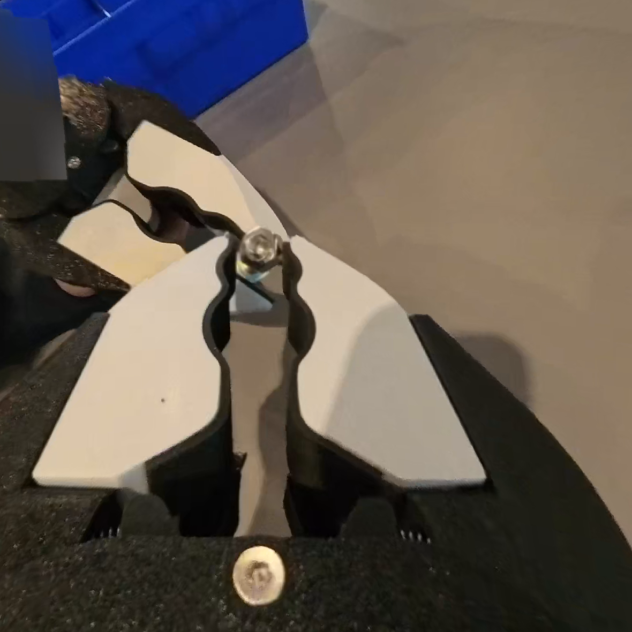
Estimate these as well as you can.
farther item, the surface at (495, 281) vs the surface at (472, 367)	the surface at (495, 281)
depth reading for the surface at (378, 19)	13.8 inches
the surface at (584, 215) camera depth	8.7 inches
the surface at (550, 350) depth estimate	7.7 inches
